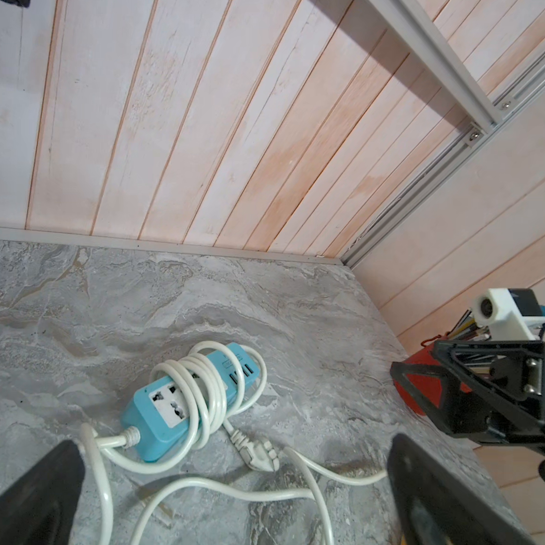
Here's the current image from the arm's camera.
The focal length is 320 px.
Looking at the image, does the plug at (259, 454) sit to the right of the end effector?
Answer: yes
the depth at the plug at (259, 454)?
Answer: It's about 13.5 inches away.
In the tool frame, what's the up-or-down component of the offset to the plug at (259, 454) from the tool axis?
Answer: The plug at (259, 454) is 9.1 inches down.
